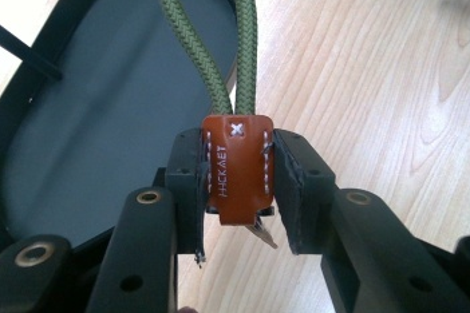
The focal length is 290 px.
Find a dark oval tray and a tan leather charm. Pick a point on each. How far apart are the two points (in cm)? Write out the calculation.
Dark oval tray: pixel (74, 142), depth: about 26.1 cm
Tan leather charm: pixel (236, 134), depth: about 9.7 cm
Gap across the image: about 13.7 cm
Depth gap = 26.1 - 9.7 = 16.4 cm
Total distance = sqrt(gap across the image^2 + depth gap^2) = sqrt(13.7^2 + 16.4^2) = 21.4 cm
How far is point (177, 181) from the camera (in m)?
0.080
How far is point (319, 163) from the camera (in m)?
0.084
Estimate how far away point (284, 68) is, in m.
0.265
